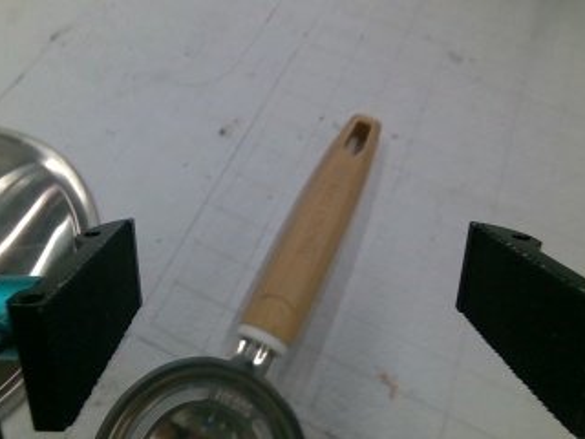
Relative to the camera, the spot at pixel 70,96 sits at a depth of 7.8 in.
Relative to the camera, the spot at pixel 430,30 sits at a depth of 9.9 in.
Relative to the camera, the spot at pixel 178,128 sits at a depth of 7.8 in.
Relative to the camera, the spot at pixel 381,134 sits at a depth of 8.3 in.
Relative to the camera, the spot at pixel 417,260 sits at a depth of 7.2 in.
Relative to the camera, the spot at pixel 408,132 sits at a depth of 8.4 in.
